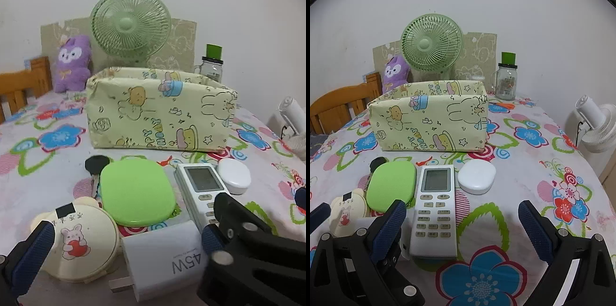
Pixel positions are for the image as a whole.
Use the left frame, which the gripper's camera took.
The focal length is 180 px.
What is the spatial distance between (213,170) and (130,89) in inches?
5.25

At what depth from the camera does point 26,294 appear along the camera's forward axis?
0.074m

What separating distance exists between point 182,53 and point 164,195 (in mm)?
614

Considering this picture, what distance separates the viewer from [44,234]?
0.263ft

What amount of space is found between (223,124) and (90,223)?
0.679 ft

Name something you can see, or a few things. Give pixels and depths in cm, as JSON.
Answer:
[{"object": "white charger block", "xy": [164, 257], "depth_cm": 10.0}, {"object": "cream round compact", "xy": [83, 247], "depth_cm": 11.3}, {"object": "black key", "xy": [96, 165], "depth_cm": 20.9}]

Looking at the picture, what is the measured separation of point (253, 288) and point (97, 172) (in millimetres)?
189

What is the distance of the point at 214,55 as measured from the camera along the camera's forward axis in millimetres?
484

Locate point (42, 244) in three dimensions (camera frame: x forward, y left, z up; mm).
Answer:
(77, 62, -51)

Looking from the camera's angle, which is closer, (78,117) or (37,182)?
(37,182)

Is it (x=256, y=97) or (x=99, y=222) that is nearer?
(x=99, y=222)

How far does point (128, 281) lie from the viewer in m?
0.091

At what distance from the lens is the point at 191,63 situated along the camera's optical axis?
624mm

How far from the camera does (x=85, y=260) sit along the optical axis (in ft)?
0.344

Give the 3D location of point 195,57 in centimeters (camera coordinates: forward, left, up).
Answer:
(61.2, -17.6, 37.2)

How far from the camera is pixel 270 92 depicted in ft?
2.252

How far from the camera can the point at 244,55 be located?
1.969ft

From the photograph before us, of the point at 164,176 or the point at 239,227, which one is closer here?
the point at 239,227
